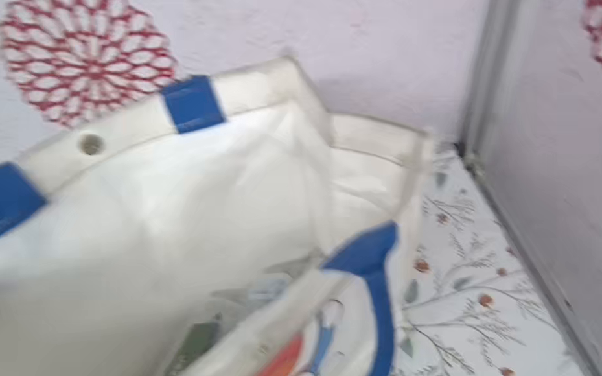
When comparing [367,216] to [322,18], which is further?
[322,18]

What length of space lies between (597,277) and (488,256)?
110 mm

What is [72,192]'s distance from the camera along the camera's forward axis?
325 millimetres

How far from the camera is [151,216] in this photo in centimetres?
37.7

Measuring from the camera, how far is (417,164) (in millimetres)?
271

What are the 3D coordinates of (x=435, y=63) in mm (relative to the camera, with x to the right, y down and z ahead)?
(175, -145, 571)

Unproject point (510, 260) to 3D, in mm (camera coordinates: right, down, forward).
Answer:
(238, 77, 471)

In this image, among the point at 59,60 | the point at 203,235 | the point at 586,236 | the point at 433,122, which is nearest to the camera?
the point at 203,235

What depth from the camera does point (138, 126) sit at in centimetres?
33.8

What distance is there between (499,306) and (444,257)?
0.08 meters

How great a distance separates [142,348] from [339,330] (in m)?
0.20

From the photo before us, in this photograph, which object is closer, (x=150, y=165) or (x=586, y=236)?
(x=150, y=165)

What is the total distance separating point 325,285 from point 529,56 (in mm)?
417

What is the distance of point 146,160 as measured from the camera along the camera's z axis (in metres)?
0.35

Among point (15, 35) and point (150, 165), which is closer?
point (150, 165)

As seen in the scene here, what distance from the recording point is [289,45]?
0.53 m

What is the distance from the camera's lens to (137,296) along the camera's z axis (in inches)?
15.32

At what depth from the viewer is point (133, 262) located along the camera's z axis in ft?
1.25

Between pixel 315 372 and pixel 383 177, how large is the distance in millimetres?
156

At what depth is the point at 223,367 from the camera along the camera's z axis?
0.738 feet

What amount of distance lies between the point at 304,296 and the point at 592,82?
36.5cm

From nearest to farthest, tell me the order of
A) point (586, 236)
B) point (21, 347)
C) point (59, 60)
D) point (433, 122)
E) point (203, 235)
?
point (21, 347) < point (203, 235) < point (586, 236) < point (59, 60) < point (433, 122)

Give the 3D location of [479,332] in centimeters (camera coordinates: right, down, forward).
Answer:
(18.2, 13.8, 41.8)
